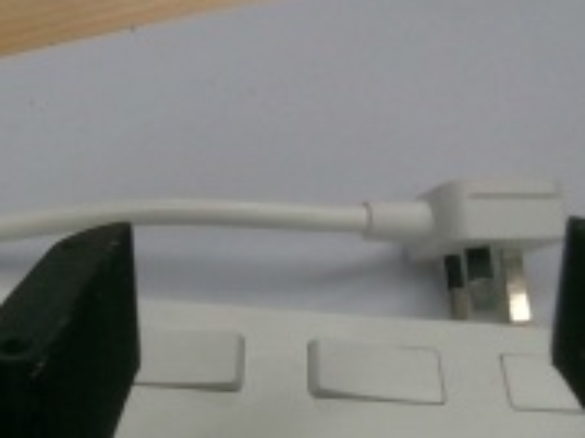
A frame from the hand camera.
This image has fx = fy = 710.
From the viewpoint of this shot, is the spot at column 485, row 112 under 10 centimetres away?
A: Yes
B: No
=> B: No
What is the true 3D distance from the spot at column 334, row 89 to the white plug at column 482, row 233?
A: 10.3 centimetres
B: 18.1 centimetres
=> A: 10.3 centimetres
How far from the camera would you say the white plug at column 482, row 233 is?
A: 57.9 centimetres
B: 18.0 centimetres
C: 104.0 centimetres
D: 32.3 centimetres
=> B: 18.0 centimetres
distance from camera to the spot at column 129, row 17?
A: 31.6 centimetres
B: 59.2 centimetres
C: 16.9 centimetres
D: 9.0 centimetres
=> A: 31.6 centimetres
